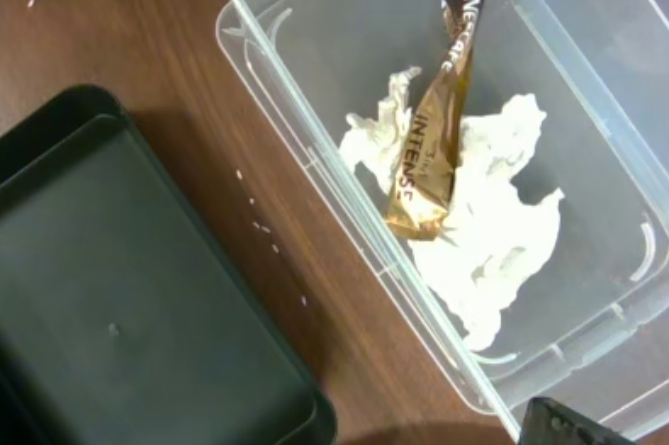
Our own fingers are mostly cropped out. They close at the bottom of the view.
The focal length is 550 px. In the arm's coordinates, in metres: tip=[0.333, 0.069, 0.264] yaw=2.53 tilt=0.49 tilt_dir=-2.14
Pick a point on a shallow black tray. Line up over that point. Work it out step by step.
Shallow black tray: pixel (89, 321)
Where the gripper would land: (263, 301)
Offset right in the image ≈ -0.117 m
Offset up in the image ≈ -0.016 m
Image right, in the arm's axes = (cos(yaw), sin(yaw)) = (cos(2.53), sin(2.53)) = (-0.819, 0.574)
Image up, in the arm's axes = (-sin(yaw), cos(yaw)) = (-0.574, -0.819)
Move = offset right · image right + offset up · image up = -0.117 · (-0.819, 0.574) + (-0.016) · (-0.574, -0.819) = (0.105, -0.054) m
Goal = tip + move = (0.333, 0.069) + (0.105, -0.054) = (0.438, 0.015) m
Distance to move = √(0.105² + (-0.054)²) = 0.118 m
Lined up before the move (within 0.02 m)? 0.118 ≥ 0.02, so no
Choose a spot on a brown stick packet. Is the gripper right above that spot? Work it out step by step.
Brown stick packet: pixel (420, 197)
Where the gripper would land: (263, 301)
Offset right in the image ≈ 0.094 m
Offset up in the image ≈ 0.066 m
Image right, in the arm's axes = (cos(yaw), sin(yaw)) = (cos(2.53), sin(2.53)) = (-0.819, 0.574)
Image up, in the arm's axes = (-sin(yaw), cos(yaw)) = (-0.574, -0.819)
Move = offset right · image right + offset up · image up = 0.094 · (-0.819, 0.574) + 0.066 · (-0.574, -0.819) = (-0.115, 0.000) m
Goal = tip + move = (0.333, 0.069) + (-0.115, 0.000) = (0.218, 0.069) m
Distance to move = √((-0.115)² + 0.000²) = 0.115 m
Lined up (within 0.02 m)? 0.115 ≥ 0.02, so no
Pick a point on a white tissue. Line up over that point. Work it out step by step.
White tissue: pixel (491, 250)
Where the gripper would land: (263, 301)
Offset right in the image ≈ 0.140 m
Offset up in the image ≈ 0.035 m
Image right, in the arm's axes = (cos(yaw), sin(yaw)) = (cos(2.53), sin(2.53)) = (-0.819, 0.574)
Image up, in the arm's axes = (-sin(yaw), cos(yaw)) = (-0.574, -0.819)
Move = offset right · image right + offset up · image up = 0.140 · (-0.819, 0.574) + 0.035 · (-0.574, -0.819) = (-0.135, 0.052) m
Goal = tip + move = (0.333, 0.069) + (-0.135, 0.052) = (0.198, 0.121) m
Distance to move = √((-0.135)² + 0.052²) = 0.145 m
Lined up before the move (within 0.02 m)? 0.145 ≥ 0.02, so no
